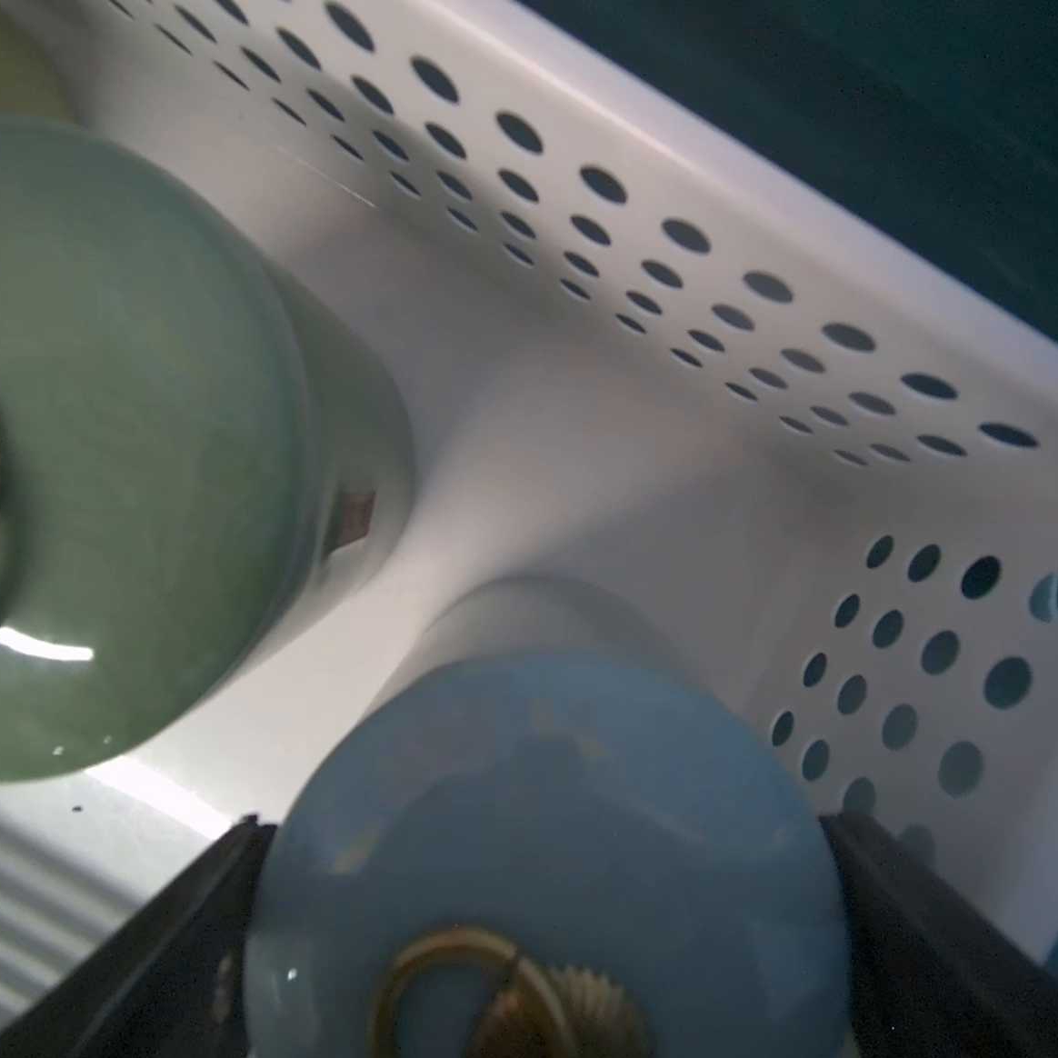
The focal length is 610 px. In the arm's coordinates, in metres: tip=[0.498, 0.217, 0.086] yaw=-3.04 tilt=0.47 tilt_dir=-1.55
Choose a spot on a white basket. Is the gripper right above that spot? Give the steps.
White basket: pixel (712, 490)
Spot straight below the gripper: (570, 874)
Offset right in the image ≈ 0.043 m
Offset up in the image ≈ 0.060 m
Image right, in the arm's axes = (cos(yaw), sin(yaw)) = (cos(-3.04), sin(-3.04)) = (-0.995, -0.101)
Image up, in the arm's axes = (-sin(yaw), cos(yaw)) = (0.101, -0.995)
Move = offset right × image right + offset up × image up = 0.043 × (-0.995, -0.101) + 0.060 × (0.101, -0.995) = (-0.037, -0.064) m
Target = tip + move = (0.498, 0.217) + (-0.037, -0.064) = (0.461, 0.153) m
Distance to move = √((-0.037)² + (-0.064)²) = 0.074 m
Lined up (within 0.02 m)? 0.074 ≥ 0.02, so no
